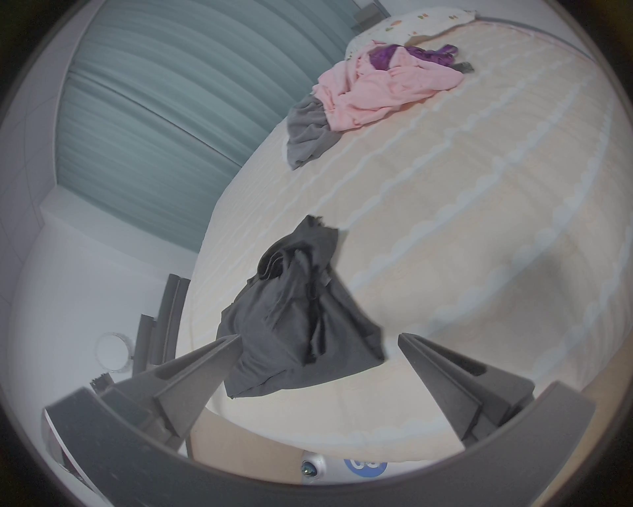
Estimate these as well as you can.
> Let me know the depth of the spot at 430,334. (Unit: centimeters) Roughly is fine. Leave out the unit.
11
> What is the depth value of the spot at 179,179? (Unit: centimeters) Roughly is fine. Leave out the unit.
139
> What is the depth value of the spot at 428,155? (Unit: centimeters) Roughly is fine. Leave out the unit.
17
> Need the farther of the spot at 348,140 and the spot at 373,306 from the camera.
spot at 348,140
